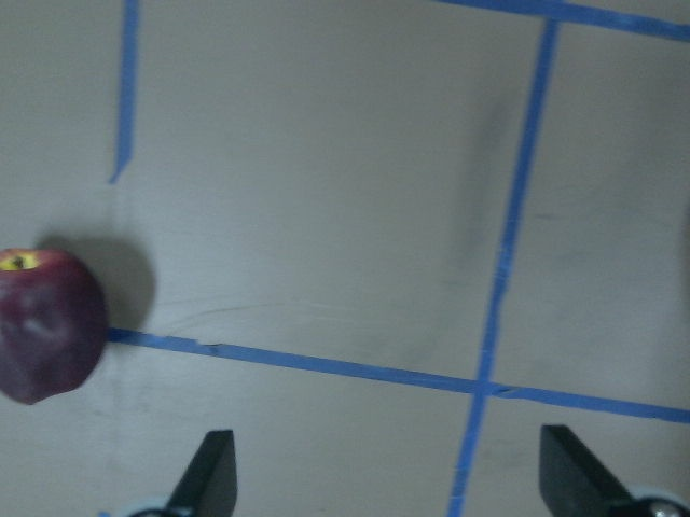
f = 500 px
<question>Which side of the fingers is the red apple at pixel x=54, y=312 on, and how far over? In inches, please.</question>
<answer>7 inches to the left</answer>
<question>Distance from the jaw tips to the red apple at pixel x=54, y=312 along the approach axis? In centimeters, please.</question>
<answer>12 centimeters</answer>
